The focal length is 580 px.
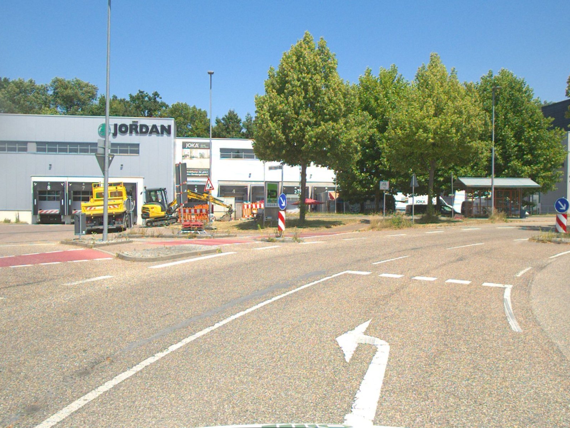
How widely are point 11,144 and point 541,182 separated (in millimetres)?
53387

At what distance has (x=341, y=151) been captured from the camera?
33.0m

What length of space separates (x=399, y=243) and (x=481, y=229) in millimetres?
9273

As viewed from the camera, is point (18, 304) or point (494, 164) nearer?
point (18, 304)

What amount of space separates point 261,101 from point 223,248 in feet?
50.0

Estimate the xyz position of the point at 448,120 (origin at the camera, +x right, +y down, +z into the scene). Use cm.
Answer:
(887, -487, 3137)

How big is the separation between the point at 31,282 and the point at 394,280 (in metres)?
7.26

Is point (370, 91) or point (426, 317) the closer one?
point (426, 317)

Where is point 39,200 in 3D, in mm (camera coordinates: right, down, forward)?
(-26844, -1400, 62509)

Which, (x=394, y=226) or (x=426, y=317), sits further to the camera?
(x=394, y=226)

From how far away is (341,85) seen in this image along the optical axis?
3101 centimetres

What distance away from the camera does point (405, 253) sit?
1801cm

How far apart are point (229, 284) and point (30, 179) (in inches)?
2272

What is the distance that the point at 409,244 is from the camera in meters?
21.1

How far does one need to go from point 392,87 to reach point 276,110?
57.9ft

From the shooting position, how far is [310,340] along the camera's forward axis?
6.68 meters

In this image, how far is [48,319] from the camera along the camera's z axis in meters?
7.61

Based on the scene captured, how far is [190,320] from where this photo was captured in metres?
7.61

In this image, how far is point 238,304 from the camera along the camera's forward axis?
29.3ft

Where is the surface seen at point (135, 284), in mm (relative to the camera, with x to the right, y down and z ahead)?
(-2788, 1256, 10705)

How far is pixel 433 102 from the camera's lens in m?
32.7

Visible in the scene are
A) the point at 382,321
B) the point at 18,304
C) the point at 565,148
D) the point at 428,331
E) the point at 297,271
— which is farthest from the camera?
the point at 565,148

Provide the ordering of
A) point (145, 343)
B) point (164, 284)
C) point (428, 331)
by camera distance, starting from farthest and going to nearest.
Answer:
point (164, 284) > point (428, 331) > point (145, 343)
